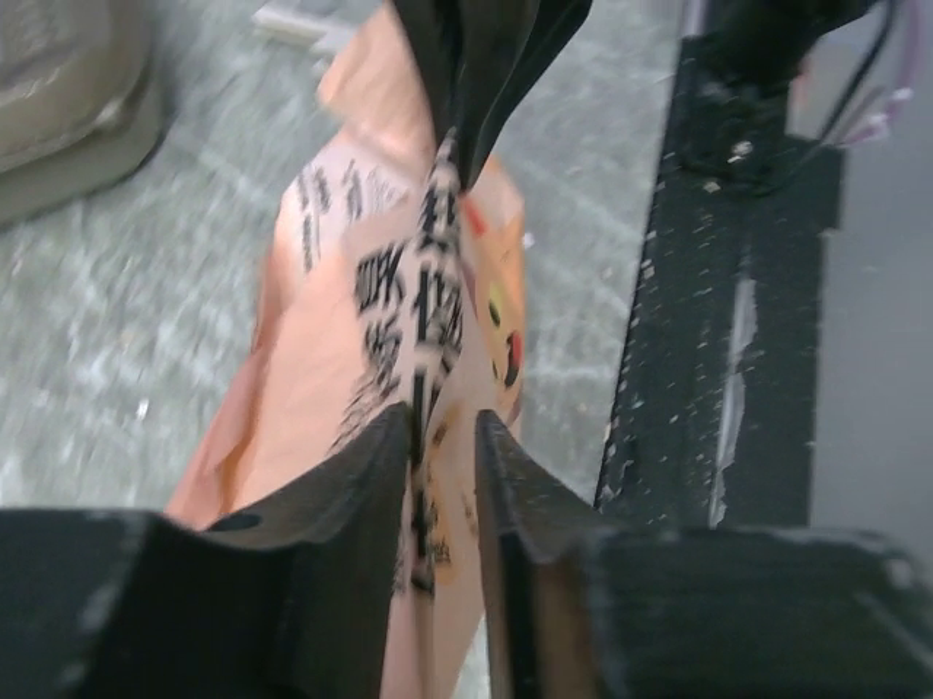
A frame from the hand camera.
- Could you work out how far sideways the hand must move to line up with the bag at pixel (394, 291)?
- It comes to 0.6 inches to the left.
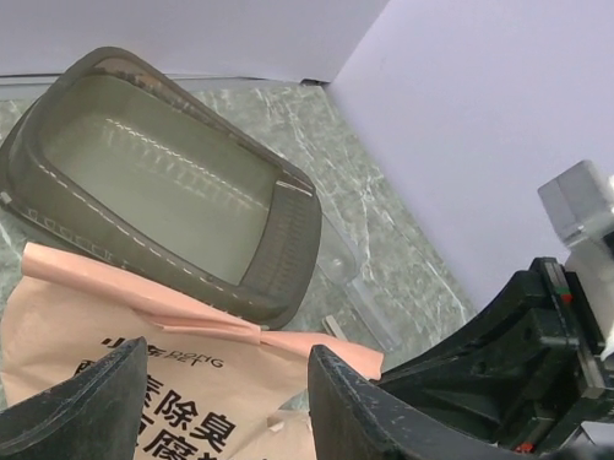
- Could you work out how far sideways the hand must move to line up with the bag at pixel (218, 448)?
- It comes to 0.4 inches to the left.
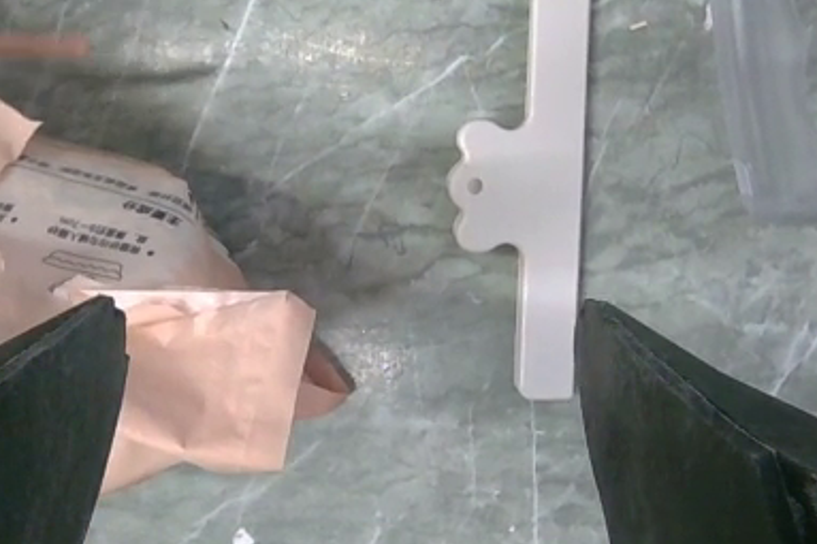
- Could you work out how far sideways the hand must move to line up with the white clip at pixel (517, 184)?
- It comes to 2.1 inches to the right.
